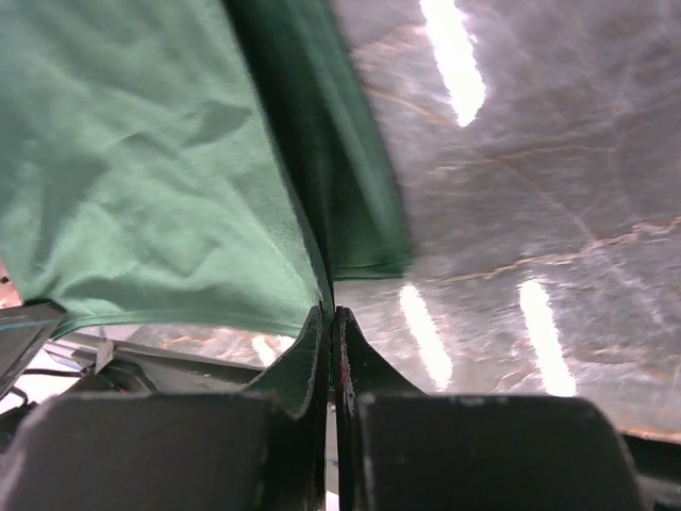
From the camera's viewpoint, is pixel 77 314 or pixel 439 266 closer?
pixel 439 266

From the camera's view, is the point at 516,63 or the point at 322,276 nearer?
the point at 516,63

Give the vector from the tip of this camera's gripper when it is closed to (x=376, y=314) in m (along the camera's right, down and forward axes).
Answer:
(0.017, 0.002, 0.017)

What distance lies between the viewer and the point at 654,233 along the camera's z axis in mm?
94

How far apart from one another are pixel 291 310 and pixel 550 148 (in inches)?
4.82

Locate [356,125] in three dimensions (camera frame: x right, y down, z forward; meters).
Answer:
(0.005, -0.037, 0.117)

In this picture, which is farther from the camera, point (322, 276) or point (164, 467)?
point (322, 276)

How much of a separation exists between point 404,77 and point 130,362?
1.369 feet

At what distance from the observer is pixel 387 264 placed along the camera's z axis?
0.144 metres

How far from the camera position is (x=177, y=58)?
0.138 metres

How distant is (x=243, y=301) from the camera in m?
0.199

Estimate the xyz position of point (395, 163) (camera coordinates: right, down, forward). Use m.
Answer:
(0.016, -0.027, 0.120)

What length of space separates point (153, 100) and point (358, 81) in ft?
0.293

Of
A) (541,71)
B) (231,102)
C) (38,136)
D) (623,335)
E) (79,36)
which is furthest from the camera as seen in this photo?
(38,136)

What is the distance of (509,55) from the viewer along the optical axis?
8.8 cm

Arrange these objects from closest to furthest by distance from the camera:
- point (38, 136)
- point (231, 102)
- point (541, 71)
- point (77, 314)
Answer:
point (541, 71) < point (231, 102) < point (38, 136) < point (77, 314)

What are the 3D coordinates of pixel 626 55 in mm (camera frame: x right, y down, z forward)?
(55, -38, 78)

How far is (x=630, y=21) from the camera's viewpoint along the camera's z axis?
75 millimetres

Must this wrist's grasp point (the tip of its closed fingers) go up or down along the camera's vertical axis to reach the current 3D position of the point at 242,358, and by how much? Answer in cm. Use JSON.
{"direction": "down", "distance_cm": 4.5}

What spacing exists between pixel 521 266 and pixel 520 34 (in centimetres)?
6.1

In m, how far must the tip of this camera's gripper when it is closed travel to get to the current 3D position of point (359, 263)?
0.020

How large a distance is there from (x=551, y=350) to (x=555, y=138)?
0.070 metres

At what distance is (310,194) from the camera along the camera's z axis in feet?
0.461

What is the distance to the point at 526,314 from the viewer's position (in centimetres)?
12.7

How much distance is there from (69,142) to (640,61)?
224mm

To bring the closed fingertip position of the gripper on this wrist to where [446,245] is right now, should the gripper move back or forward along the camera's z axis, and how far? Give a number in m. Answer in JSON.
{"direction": "back", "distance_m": 0.021}

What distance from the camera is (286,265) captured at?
16.8 cm
